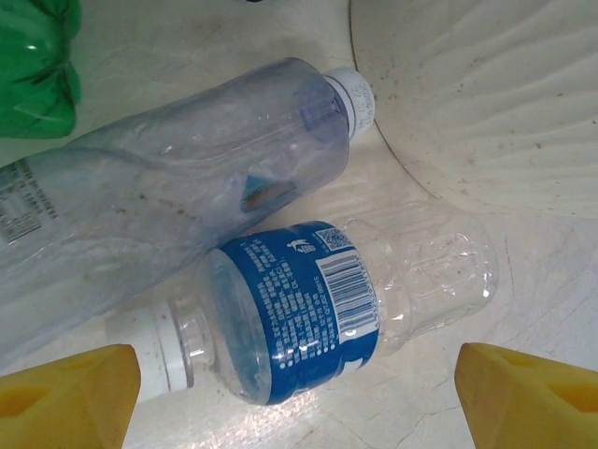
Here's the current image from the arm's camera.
### Relative to the green bottle near 33,65, is steering to the left a move toward or away from it?
toward

### If this photo were mirrored horizontally, which would appear on the right, the green bottle near 33,65 or the blue-labelled bottle near 308,318?
the green bottle

